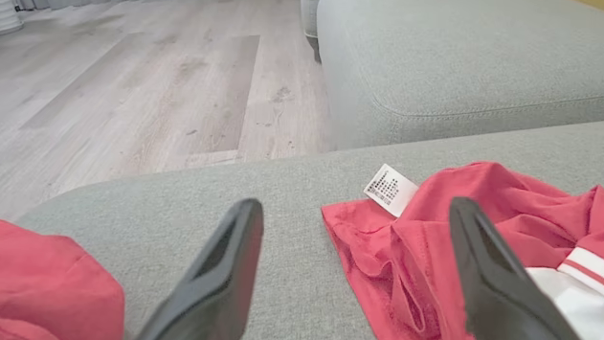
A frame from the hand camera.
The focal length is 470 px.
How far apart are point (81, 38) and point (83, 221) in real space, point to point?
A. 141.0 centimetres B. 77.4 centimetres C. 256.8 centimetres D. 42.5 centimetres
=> C. 256.8 centimetres
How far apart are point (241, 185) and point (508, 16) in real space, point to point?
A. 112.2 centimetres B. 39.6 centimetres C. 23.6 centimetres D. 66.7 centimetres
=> D. 66.7 centimetres
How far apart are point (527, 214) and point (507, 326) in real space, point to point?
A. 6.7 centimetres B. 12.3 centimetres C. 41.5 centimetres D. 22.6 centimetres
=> D. 22.6 centimetres
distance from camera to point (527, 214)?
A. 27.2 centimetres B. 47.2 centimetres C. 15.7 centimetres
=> A. 27.2 centimetres
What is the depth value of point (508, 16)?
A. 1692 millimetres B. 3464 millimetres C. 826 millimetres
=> C. 826 millimetres
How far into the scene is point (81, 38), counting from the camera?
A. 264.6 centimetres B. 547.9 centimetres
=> A. 264.6 centimetres
